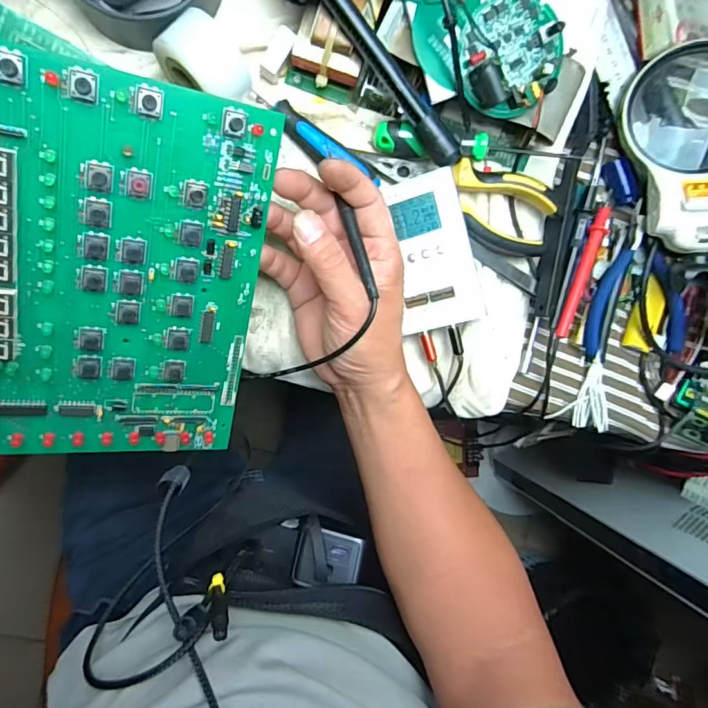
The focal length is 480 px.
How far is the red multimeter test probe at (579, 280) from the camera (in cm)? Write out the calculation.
Edges: (607, 205), (557, 338)
True size ≈ 10.8 cm
Size in the image = √((607 - 557)² + (338 - 205)²) = 142 px
Depth = focal length · true size / size in the image = 480 · 10.8 / 142 = 36.5 cm
